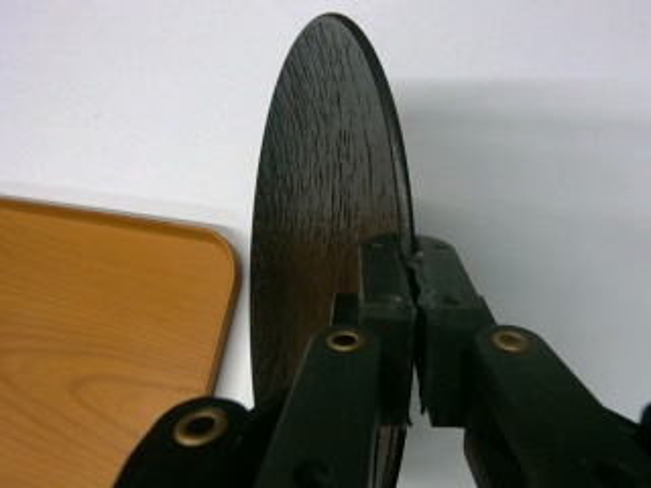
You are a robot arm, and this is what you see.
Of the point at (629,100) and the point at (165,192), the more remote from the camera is the point at (165,192).
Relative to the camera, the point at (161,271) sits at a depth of 31.6cm.
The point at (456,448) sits 21.3cm from the camera.
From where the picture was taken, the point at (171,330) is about 30.0cm away.
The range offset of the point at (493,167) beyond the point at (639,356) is 4.8cm.
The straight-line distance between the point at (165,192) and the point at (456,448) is 26.3cm.
